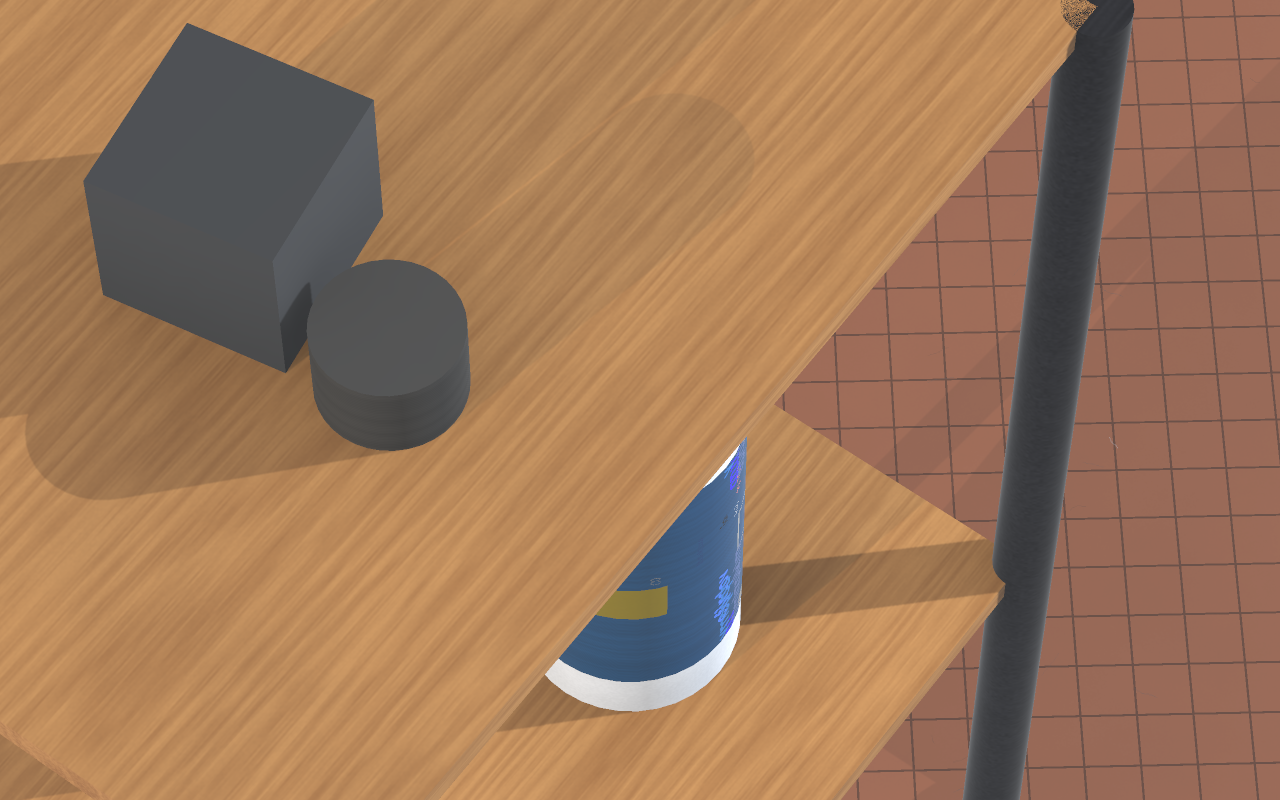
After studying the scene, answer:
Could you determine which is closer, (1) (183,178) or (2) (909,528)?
(1) (183,178)

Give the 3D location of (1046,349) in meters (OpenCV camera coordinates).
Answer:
(0.089, -0.011, 1.101)

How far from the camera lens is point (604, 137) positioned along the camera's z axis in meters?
0.985

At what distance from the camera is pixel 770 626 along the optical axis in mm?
1189

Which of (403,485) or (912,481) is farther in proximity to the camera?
(912,481)

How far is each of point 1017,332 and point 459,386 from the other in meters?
0.847

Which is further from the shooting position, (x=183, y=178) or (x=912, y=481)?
(x=912, y=481)

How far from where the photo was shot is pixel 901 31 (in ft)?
3.275

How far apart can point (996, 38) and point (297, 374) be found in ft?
0.515

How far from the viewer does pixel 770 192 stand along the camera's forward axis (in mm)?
979

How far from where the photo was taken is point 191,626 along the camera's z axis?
3.051ft

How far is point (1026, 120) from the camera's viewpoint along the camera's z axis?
1821 mm

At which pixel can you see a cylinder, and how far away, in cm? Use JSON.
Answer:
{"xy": [389, 354], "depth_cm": 93.6}

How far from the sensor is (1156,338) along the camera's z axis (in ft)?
5.818

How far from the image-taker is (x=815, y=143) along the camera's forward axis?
98.5 centimetres

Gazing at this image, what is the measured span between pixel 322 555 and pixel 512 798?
0.783 ft

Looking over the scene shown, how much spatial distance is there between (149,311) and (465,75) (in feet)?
0.268

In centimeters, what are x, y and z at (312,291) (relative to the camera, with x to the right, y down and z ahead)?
(-6.2, -2.1, 95.3)
